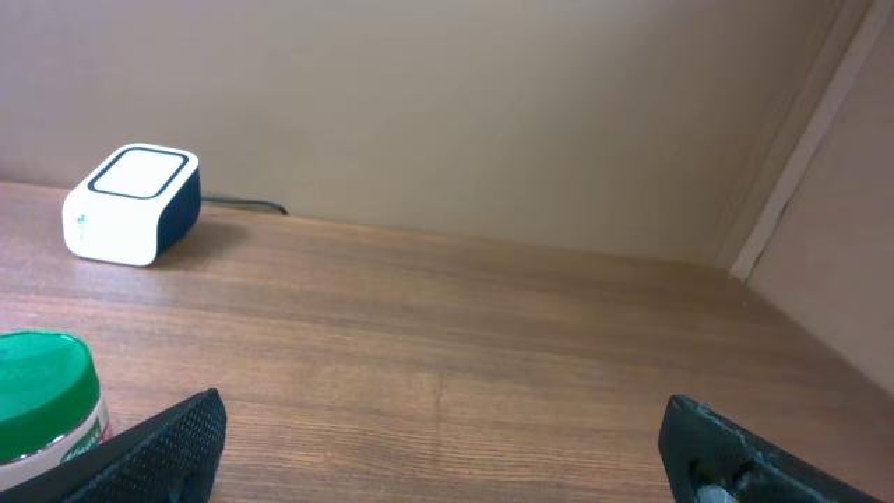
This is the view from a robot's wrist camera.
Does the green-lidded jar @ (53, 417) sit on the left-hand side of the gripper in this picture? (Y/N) Y.
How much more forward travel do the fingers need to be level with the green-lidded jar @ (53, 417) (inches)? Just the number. 3.1
